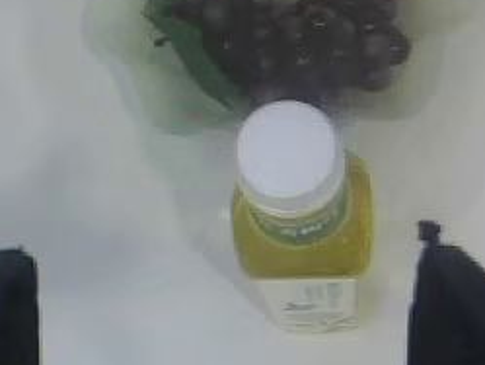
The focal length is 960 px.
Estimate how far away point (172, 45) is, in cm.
56.9
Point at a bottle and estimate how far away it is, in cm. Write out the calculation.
Location: (304, 231)
Endpoints: (232, 216), (373, 216)
Size in the image = 373 - 232 = 141 px
Real size ≈ 5.8 cm
Distance from the camera = focal length * real size / size in the image = 960 * 5.8 / 141 = 39.5 cm
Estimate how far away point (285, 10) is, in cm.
54.4
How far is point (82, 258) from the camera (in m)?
0.555
